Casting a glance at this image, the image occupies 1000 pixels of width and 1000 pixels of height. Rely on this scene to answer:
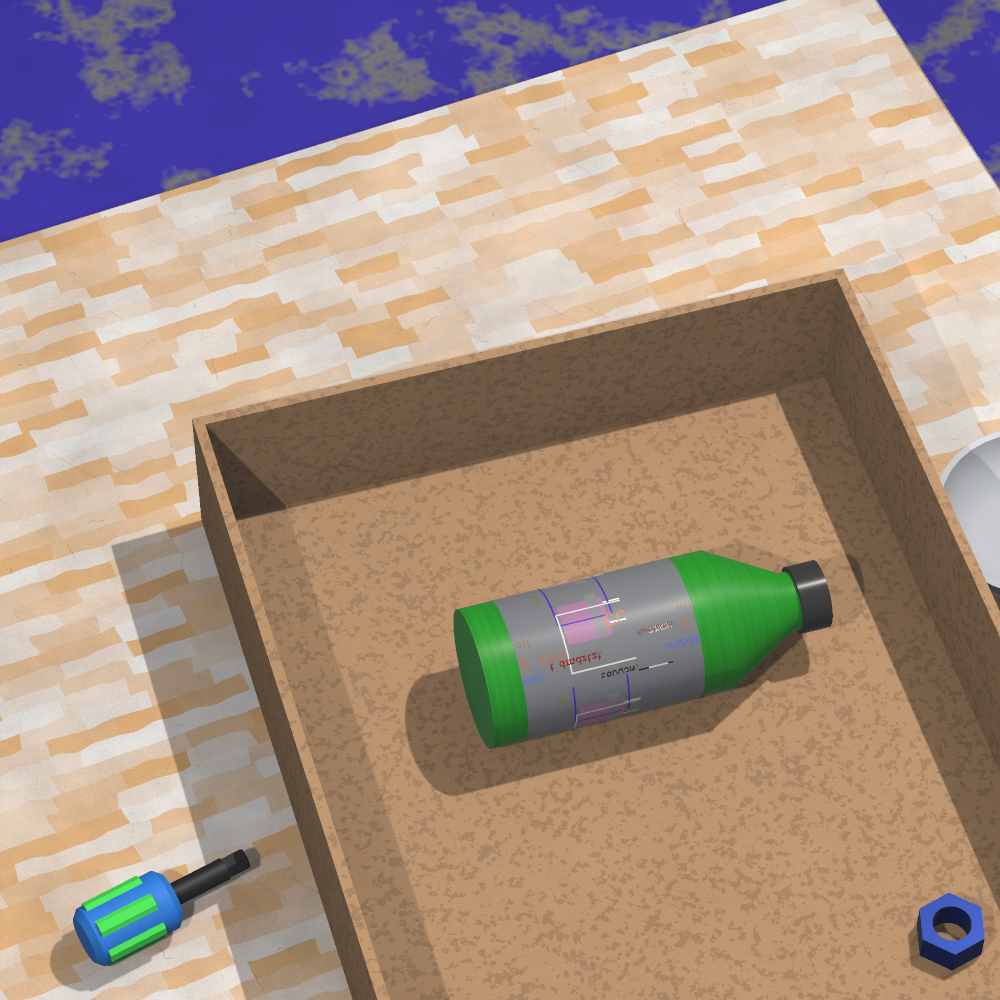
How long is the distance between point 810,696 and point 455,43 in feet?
3.796

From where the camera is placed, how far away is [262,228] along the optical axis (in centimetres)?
185.0

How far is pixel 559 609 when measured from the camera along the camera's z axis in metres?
1.642

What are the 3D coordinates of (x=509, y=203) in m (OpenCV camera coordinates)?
(0.005, -0.142, 1.860)

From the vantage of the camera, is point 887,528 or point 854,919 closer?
point 854,919

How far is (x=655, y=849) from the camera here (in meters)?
1.644

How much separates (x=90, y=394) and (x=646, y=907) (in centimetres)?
37.0

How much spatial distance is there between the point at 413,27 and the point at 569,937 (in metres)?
1.265

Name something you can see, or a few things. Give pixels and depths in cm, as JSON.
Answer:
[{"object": "nut", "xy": [958, 916], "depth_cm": 161.8}, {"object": "screwdriver", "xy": [145, 909], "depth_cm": 159.7}]

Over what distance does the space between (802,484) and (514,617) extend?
185 millimetres

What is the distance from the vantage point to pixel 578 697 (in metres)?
1.639

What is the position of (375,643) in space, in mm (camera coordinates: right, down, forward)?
(-55, 63, 1705)

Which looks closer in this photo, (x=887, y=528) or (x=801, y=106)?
(x=887, y=528)

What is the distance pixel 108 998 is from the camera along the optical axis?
5.261 feet

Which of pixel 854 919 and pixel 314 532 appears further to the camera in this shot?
pixel 314 532

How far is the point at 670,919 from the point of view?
1.624m

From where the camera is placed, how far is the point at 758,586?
1662 mm

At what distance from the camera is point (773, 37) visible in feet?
6.316
